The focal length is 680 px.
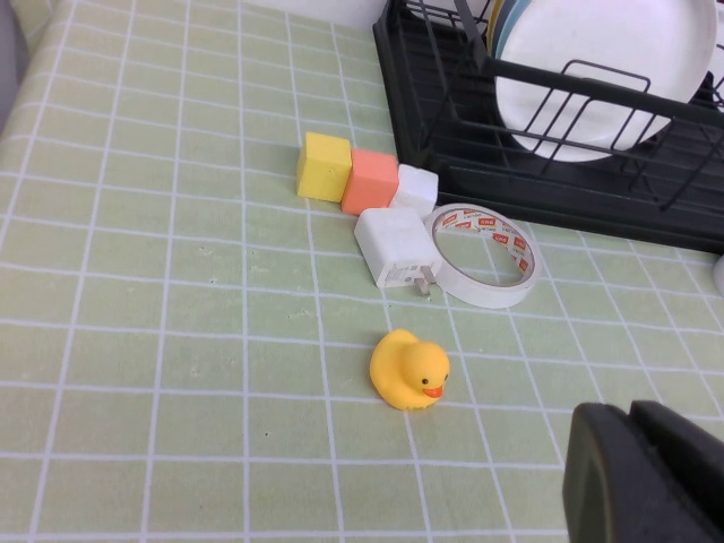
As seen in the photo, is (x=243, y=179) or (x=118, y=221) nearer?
(x=118, y=221)

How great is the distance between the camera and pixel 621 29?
60.0cm

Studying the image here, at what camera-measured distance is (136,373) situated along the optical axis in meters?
0.376

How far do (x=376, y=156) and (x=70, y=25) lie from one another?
291 millimetres

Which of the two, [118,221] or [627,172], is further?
[627,172]

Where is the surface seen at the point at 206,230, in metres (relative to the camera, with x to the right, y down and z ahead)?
(-0.103, -0.035, 0.465)

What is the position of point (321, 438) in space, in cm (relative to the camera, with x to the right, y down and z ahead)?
(-2.0, 8.8, 38.2)

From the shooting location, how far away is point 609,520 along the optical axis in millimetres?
80

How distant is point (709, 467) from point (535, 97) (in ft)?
1.838

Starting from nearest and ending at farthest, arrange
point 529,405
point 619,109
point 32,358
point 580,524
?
point 580,524 < point 32,358 < point 529,405 < point 619,109

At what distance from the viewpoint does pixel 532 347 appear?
0.477 meters

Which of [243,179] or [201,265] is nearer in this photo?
[201,265]

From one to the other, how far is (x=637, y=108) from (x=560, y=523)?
0.304 meters

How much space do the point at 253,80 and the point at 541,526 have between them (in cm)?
43.0

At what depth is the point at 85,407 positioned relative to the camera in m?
0.355

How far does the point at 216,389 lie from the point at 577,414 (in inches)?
11.79

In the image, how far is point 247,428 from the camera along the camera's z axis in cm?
37.3

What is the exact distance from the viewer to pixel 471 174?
0.550m

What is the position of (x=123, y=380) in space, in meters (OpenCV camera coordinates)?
(-0.126, 0.054, 0.371)

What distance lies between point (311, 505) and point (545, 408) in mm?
174

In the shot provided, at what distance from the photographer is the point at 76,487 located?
12.90 inches

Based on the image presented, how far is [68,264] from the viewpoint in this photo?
1.356 ft

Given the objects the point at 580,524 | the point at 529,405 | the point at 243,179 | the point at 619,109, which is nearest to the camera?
the point at 580,524
